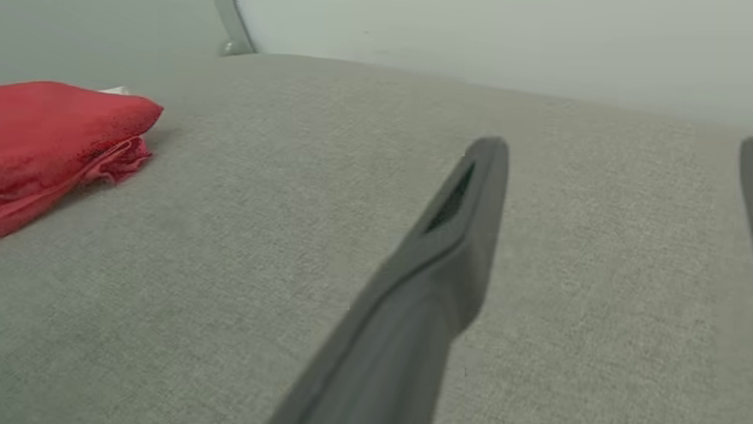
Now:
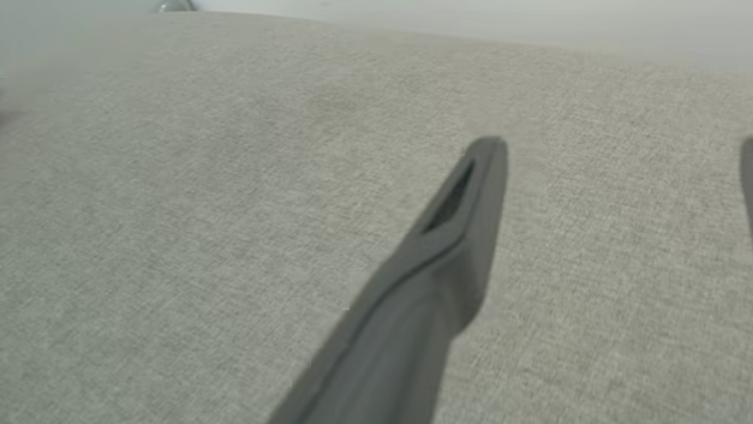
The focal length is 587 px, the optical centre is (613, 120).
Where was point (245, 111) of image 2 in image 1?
[385, 140]
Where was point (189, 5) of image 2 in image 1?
[251, 47]
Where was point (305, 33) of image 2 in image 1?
[405, 80]
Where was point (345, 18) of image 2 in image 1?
[400, 65]
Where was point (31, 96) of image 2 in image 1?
[184, 118]
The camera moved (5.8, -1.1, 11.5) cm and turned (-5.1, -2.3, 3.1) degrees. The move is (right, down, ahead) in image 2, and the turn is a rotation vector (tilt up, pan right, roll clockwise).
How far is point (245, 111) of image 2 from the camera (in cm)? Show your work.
Same point in image 1: (385, 140)
Lens distortion: small
With the camera's turn undone = (385, 140) rotated by (5.1, 2.3, -3.1) degrees = (412, 99)
Disparity in x = 412 − 245 = 167 px
Pixels from centre = 412 − 613 = -201 px
Depth = (focal length × move right − pixels from centre × move ahead) ÷ disparity = (587 × 5.8 − (-201) × 11.5) ÷ 167 = (3404.6 − (-2311.5)) ÷ 167 = 5716.1 ÷ 167 = 34.2 cm
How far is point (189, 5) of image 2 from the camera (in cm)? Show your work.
Same point in image 1: (251, 47)
Lens distortion: too large to triangulate
Depth ≈ 87.7 cm
